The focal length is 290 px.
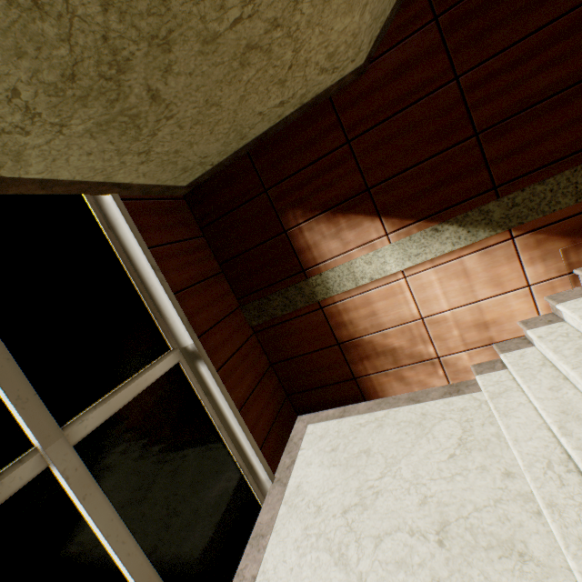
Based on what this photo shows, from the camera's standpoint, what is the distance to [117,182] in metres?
2.47

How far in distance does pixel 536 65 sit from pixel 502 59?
0.84 ft

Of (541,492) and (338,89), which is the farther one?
(338,89)

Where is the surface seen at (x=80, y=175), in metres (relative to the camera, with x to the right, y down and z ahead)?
(-1.53, -0.84, 2.12)

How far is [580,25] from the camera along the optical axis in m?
2.20

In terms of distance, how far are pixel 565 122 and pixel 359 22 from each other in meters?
1.89

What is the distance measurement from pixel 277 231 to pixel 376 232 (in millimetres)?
1108

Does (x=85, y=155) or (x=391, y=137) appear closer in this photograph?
(x=85, y=155)

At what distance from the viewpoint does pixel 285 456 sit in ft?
11.2

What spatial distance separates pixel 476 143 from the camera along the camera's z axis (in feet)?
8.53

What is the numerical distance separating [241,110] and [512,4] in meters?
2.28

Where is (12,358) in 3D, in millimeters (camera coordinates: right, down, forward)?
(-1667, 405, 1740)

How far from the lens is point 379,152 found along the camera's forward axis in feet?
9.32

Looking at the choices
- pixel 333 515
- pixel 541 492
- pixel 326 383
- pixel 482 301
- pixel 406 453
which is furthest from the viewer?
pixel 326 383

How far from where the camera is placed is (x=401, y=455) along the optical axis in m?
2.72

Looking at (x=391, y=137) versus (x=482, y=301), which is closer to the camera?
(x=391, y=137)

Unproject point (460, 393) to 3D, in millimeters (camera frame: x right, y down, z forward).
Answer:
(1810, 1092, 3105)

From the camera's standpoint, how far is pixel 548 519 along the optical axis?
1658 millimetres

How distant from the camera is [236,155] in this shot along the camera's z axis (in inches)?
125

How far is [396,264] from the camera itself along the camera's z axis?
307 centimetres

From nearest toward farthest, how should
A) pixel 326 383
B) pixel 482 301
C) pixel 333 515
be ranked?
1. pixel 333 515
2. pixel 482 301
3. pixel 326 383

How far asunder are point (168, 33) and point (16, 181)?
1.37m

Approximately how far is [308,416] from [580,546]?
2.80m
